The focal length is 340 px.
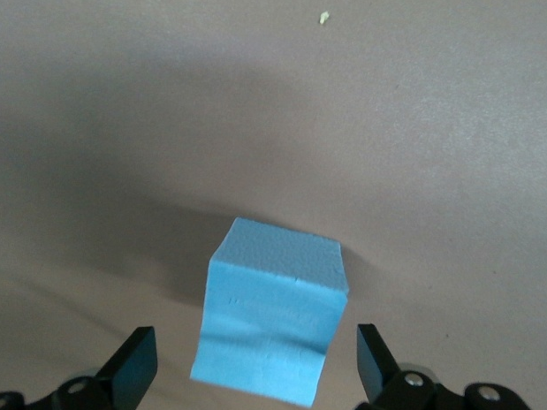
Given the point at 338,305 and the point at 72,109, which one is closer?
the point at 338,305

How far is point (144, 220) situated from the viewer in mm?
196

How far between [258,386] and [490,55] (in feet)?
0.596

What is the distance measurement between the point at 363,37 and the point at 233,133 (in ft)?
0.254

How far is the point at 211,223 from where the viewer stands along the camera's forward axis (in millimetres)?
193

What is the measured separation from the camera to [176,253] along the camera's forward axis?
200mm

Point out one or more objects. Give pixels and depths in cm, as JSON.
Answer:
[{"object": "blue block", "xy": [269, 322], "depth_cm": 13.8}]

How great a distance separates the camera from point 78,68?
6.96 inches

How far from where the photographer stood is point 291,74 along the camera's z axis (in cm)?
16.7

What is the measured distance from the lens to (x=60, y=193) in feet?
0.648

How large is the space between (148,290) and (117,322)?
0.034m

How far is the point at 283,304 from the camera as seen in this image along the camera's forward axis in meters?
0.135

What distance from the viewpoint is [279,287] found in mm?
134

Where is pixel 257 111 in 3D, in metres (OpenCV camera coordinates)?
(-0.008, -0.047, 0.174)

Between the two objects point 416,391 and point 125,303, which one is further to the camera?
point 125,303

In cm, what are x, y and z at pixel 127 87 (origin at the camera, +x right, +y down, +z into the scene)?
(-7.5, -6.1, 17.7)

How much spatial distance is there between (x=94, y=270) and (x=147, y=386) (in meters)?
0.097

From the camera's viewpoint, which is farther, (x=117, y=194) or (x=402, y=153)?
(x=117, y=194)
